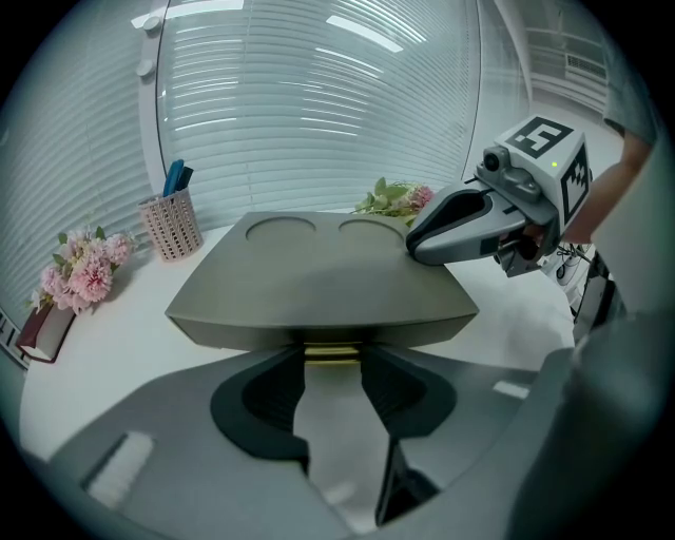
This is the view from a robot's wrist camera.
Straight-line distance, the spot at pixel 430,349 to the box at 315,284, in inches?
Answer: About 4.9 in
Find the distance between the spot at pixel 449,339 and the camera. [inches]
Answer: About 5.0 in
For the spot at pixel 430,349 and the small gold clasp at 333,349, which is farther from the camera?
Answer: The spot at pixel 430,349
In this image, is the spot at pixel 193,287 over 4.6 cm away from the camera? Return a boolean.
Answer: True
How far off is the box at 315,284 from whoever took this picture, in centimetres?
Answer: About 11.3 cm
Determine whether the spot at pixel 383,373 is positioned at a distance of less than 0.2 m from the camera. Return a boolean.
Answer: True
